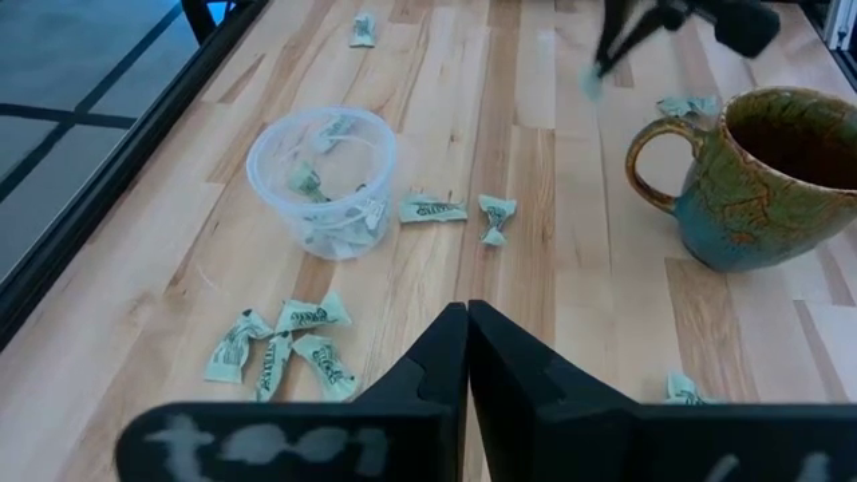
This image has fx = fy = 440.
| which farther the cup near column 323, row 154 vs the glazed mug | the cup |
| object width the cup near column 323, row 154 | 0.094 meters |
